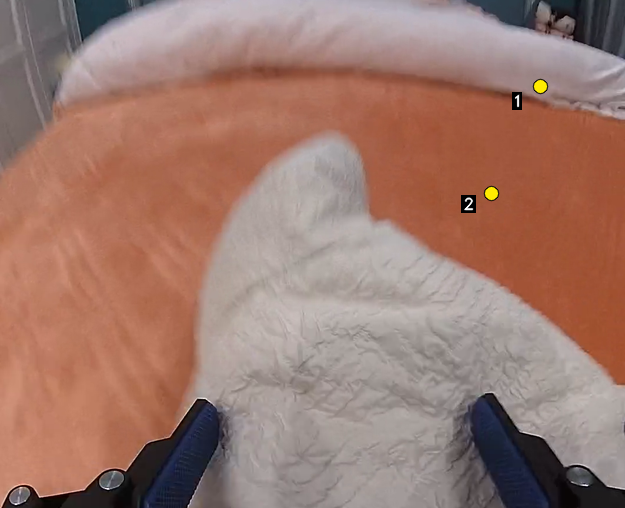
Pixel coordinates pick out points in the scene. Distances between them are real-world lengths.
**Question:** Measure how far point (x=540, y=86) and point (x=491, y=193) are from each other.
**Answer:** Roughly 52.3 cm in a straight line.

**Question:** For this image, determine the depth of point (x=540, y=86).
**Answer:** Its depth is about 64.3 cm.

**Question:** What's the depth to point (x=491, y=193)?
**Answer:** 37.1 cm or so.

